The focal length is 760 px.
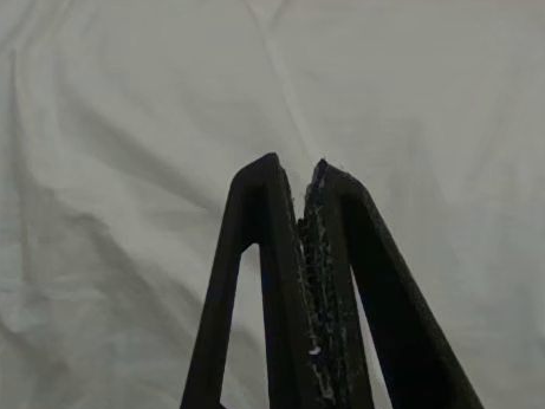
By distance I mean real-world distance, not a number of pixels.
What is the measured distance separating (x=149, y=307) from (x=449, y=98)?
18.8cm

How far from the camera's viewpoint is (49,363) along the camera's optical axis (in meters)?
0.40

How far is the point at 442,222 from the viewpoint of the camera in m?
0.37

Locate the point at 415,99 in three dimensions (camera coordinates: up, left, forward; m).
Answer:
(0.054, -0.073, 0.400)

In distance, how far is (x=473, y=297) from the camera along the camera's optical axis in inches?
14.55

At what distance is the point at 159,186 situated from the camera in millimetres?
375

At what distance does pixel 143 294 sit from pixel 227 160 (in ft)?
0.26

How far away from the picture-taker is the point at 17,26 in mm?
422

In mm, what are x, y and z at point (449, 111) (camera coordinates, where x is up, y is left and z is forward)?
(47, -90, 397)

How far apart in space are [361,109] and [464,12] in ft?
0.37

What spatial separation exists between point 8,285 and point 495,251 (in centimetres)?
24.4

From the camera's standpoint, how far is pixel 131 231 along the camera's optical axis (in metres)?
0.38

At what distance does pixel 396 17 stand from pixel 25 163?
223 mm

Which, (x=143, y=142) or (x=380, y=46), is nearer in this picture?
(x=143, y=142)

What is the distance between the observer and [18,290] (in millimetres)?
387

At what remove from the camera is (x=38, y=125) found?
1.272ft

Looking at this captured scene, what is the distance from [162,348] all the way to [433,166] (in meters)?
0.16

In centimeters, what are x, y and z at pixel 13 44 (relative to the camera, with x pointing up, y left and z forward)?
(8.7, 14.3, 41.3)

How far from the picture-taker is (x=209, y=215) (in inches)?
14.53
